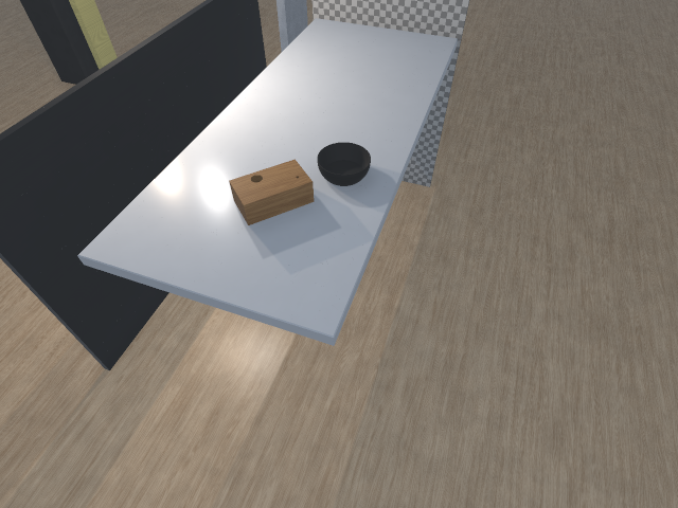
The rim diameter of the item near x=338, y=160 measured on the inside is 111 mm.
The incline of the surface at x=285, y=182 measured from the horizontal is 0°.
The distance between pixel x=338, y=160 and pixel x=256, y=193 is 235 mm.
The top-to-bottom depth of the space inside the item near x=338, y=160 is 39 mm.
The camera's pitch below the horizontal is 49°.
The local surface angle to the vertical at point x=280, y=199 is 1°.
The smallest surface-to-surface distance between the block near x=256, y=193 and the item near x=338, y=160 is 42 mm.
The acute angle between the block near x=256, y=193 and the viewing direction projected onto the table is 61°.
